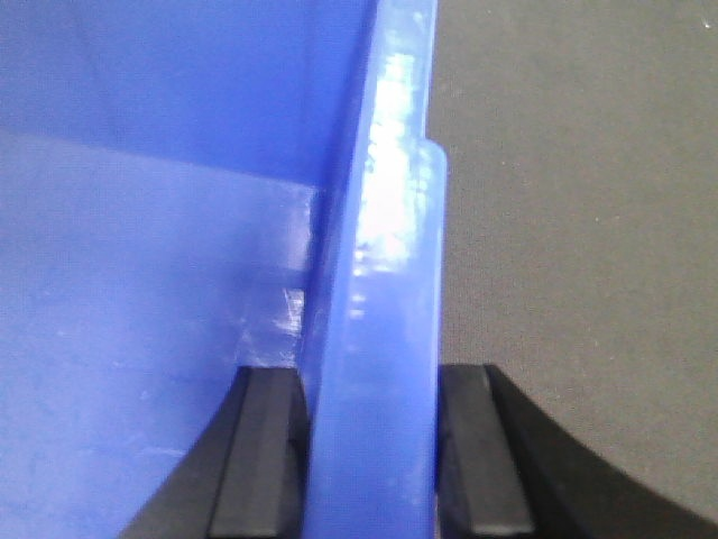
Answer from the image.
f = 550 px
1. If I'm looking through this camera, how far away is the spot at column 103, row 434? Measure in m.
0.253
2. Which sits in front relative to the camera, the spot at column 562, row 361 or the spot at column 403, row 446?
spot at column 403, row 446
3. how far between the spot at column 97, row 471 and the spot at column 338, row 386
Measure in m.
0.206
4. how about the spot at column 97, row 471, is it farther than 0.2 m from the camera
yes
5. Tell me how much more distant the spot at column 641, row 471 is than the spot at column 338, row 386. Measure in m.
0.286
